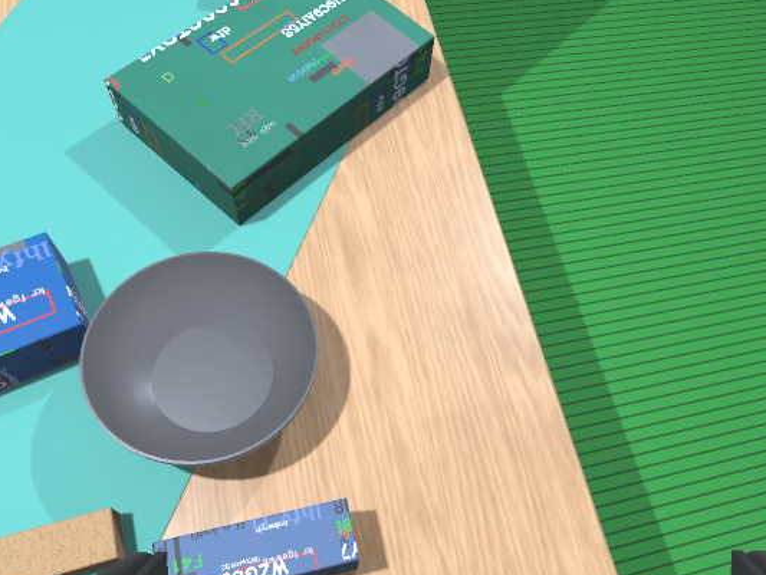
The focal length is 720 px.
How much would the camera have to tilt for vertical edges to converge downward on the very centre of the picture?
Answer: 28 degrees
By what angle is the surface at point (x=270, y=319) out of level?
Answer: 40 degrees
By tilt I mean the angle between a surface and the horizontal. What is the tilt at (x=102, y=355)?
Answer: 62 degrees
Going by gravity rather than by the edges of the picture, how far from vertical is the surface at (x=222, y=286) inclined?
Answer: 41 degrees
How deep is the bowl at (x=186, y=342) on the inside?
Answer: 0.04 metres
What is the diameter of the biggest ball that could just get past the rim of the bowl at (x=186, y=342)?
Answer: 0.13 metres
